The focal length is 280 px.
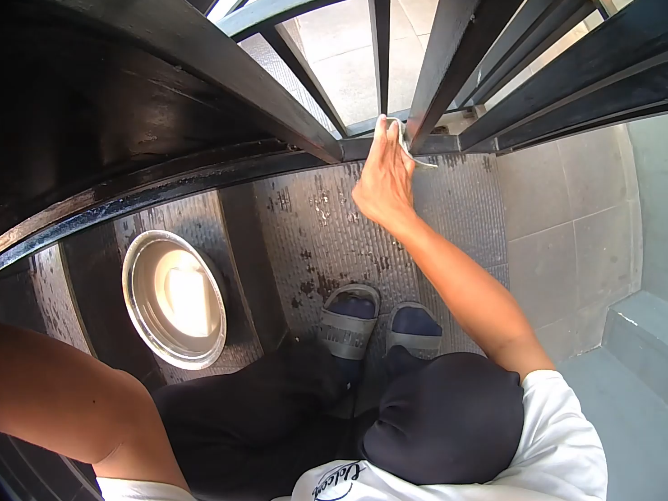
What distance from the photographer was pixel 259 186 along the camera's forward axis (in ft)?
1.879

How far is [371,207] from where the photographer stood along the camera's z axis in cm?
37.9

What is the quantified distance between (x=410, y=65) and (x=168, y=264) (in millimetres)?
933

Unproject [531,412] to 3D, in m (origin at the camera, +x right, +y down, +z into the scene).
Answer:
(0.176, 0.149, 0.172)

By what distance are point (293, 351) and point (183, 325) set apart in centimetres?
20.4

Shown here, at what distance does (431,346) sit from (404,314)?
0.300 ft

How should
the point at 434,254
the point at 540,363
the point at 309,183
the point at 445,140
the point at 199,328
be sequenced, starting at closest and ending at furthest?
1. the point at 540,363
2. the point at 434,254
3. the point at 199,328
4. the point at 445,140
5. the point at 309,183

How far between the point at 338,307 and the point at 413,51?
88.5cm

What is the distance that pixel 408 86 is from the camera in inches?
31.26

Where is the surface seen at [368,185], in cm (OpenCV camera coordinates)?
(4.6, -9.0, 37.6)

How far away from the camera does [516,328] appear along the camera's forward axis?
0.274 m

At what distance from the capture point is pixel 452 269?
32.2cm

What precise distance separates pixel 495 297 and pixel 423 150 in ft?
0.953

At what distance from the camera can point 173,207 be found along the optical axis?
0.434 metres

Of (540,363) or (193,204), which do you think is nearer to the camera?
(540,363)

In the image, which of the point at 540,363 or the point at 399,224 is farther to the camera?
the point at 399,224

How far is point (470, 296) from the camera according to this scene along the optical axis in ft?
1.015

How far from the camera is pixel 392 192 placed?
368 millimetres

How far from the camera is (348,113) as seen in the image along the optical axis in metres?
0.843

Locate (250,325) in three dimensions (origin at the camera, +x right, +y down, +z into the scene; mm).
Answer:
(-144, 127, 452)

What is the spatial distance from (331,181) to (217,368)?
440mm

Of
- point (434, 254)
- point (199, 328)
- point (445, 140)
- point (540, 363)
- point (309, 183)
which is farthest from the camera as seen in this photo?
point (309, 183)

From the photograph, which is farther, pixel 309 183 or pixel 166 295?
pixel 309 183
